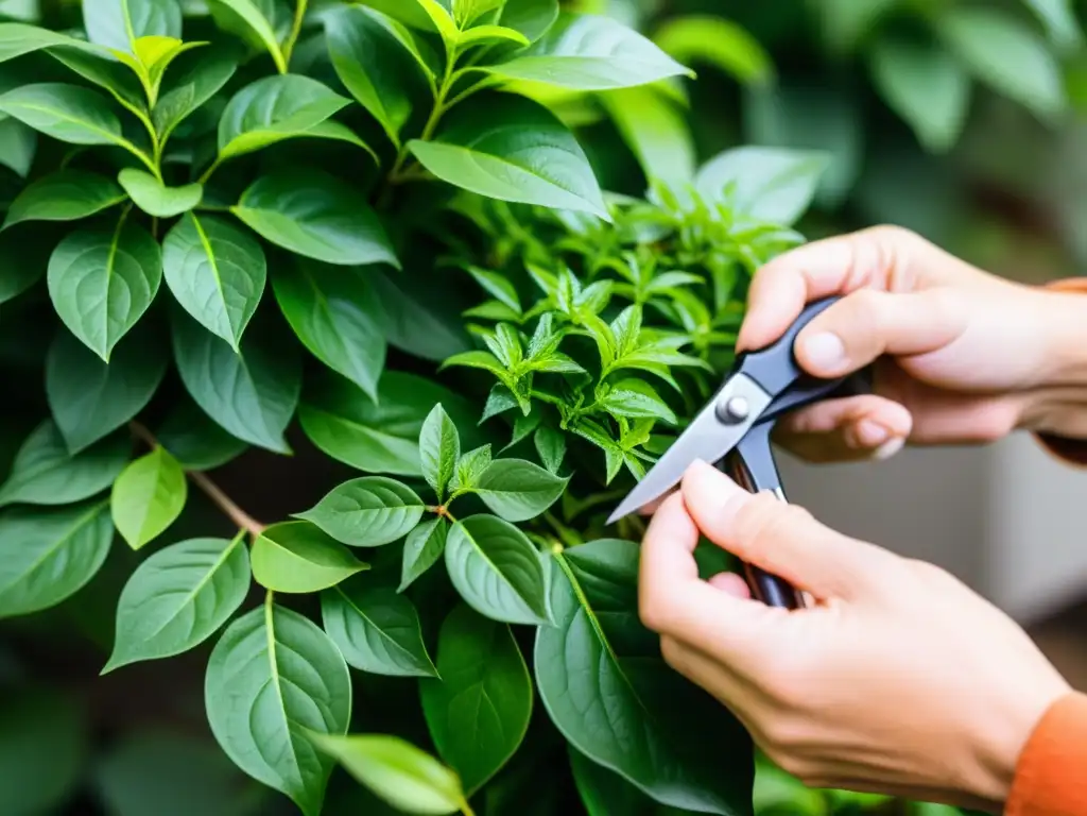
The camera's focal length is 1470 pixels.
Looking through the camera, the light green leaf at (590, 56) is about 0.454m away.
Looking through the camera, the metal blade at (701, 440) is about 0.450m away.
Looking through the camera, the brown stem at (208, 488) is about 0.478m away.
